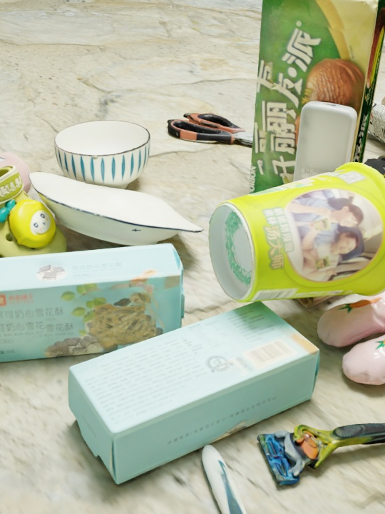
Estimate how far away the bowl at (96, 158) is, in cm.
79.8
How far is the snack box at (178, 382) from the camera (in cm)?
48.1
